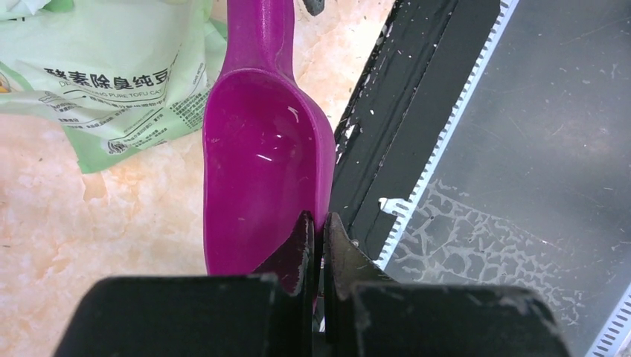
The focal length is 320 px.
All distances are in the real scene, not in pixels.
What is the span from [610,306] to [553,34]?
0.39 m

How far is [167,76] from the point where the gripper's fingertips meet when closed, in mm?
159

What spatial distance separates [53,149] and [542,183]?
2.032ft

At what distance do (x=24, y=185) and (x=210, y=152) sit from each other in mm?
397

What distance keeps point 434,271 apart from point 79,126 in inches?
17.05

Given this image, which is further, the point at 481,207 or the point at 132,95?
the point at 481,207

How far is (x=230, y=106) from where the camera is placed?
0.14m

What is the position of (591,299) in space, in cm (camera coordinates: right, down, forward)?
(39.0, 17.4, 45.8)

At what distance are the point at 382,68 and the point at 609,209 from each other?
36.9cm

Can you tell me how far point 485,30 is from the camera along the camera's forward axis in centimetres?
38.6

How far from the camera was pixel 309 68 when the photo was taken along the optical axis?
387 millimetres

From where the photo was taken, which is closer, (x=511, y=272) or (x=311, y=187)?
(x=311, y=187)

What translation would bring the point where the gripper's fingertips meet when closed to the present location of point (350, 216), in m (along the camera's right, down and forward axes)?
(0.039, 0.029, 0.268)

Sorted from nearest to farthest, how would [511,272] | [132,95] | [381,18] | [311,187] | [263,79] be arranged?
[263,79], [311,187], [132,95], [381,18], [511,272]

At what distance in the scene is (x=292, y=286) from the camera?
0.231 feet

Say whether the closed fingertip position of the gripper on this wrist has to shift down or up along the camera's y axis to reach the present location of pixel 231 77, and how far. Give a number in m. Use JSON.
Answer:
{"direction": "up", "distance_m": 0.057}

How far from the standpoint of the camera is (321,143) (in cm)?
12.4

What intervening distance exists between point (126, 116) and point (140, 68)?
105 millimetres

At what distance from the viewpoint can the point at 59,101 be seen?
0.859ft

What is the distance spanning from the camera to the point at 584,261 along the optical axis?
0.45 meters

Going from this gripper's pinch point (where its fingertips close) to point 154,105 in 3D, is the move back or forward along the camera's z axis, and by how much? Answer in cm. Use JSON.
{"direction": "forward", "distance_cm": 9.6}

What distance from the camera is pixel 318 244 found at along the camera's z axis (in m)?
0.10

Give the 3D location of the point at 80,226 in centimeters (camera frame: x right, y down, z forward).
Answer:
(-30.2, 6.0, 40.0)

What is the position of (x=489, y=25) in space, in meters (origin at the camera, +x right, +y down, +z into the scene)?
(0.205, -0.185, 0.385)

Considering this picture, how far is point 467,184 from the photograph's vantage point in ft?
1.37

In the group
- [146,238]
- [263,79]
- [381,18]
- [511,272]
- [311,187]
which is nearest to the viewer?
[263,79]

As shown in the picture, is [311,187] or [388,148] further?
[388,148]
